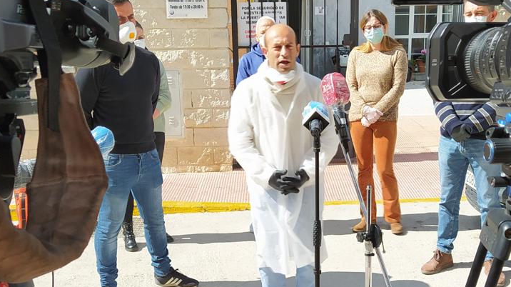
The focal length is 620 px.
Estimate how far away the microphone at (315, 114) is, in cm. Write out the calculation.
Edges: (320, 102), (321, 134)
Physical size parallel to the image plane: about 14.3 cm
Apparent size = sqrt((321 - 320)^2 + (134 - 102)^2) = 32 px
Depth = focal length * physical size / apparent size = 620 * 14.3 / 32 = 277.1 cm
